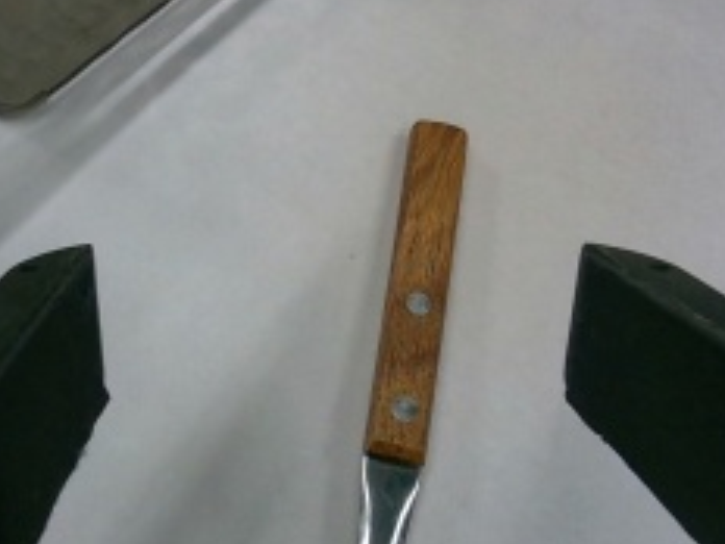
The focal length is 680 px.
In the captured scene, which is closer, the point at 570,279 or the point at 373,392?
the point at 373,392

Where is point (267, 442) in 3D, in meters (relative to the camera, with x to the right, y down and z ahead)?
(-0.022, 0.039, 0.155)

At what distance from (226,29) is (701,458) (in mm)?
184

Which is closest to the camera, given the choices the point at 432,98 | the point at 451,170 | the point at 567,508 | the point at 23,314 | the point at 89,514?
the point at 23,314

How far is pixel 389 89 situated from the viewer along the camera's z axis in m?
0.213

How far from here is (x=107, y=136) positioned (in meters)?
0.186

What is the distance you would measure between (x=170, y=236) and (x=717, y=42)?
0.204 m

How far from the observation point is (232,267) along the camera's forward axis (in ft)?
0.571

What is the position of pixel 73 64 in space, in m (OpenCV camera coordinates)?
(-0.085, -0.061, 0.188)

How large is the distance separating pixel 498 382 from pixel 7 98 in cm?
15.1

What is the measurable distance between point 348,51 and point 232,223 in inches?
2.99

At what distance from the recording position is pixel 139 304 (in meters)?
0.164

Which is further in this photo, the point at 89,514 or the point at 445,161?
the point at 445,161

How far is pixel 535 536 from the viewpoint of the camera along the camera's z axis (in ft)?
0.517

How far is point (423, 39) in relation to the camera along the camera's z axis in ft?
0.744

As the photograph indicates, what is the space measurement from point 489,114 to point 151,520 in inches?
5.95

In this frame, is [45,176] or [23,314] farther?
[45,176]

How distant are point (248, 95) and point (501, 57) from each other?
8.7cm

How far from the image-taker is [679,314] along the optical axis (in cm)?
8.2

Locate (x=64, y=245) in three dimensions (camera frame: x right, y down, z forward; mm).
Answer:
(-77, -7, 168)

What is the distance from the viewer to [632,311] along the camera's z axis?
88 millimetres

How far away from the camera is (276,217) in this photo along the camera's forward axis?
18.4cm

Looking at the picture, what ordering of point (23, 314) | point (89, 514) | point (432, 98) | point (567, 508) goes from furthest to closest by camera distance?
point (432, 98) > point (567, 508) > point (89, 514) > point (23, 314)
